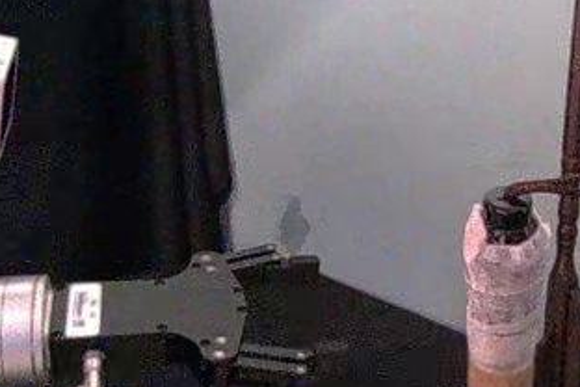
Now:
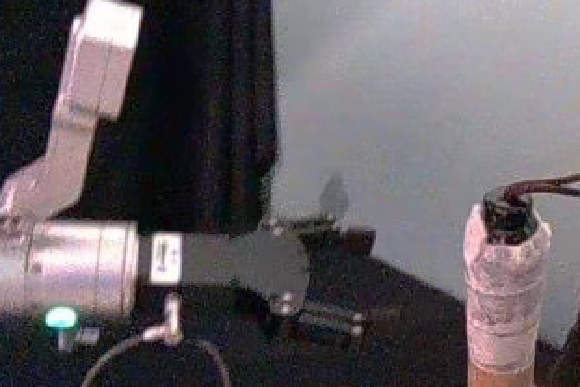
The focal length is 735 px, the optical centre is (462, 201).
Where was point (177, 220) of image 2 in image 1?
[132, 260]
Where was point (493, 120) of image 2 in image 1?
[445, 128]
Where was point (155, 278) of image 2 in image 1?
[71, 334]
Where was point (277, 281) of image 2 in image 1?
[210, 324]
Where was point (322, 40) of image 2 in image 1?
[265, 60]
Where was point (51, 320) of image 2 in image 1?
out of view
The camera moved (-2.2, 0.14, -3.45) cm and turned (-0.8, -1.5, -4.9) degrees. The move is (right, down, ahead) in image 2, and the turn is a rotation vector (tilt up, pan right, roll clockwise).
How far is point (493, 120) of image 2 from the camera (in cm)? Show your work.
Same point in image 1: (445, 128)
Lens distortion: small
With the camera's turn undone = (445, 128) rotated by (0.8, 1.5, 4.9) degrees = (471, 117)
Shift in x = 471 - 493 = -22 px
Pixels from centre = 471 - 462 = 9 px
Depth = (focal length · move right - pixels from centre · move ahead) / shift = (735 · (-2.2) - 9 · (-3.45)) / (-22) = (-1617 - (-31.05)) / (-22) = -1585.95 / (-22) = 72.1 cm
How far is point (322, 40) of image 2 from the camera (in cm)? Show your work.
Same point in image 1: (265, 60)
Lens distortion: small
With the camera's turn undone = (265, 60) rotated by (0.8, 1.5, 4.9) degrees = (298, 35)
Shift in x = 298 - 322 = -24 px
Pixels from centre = 298 - 462 = -164 px
Depth = (focal length · move right - pixels from centre · move ahead) / shift = (735 · (-2.2) - (-164) · (-3.45)) / (-24) = (-1617 - 565.8) / (-24) = -2182.8 / (-24) = 91.0 cm
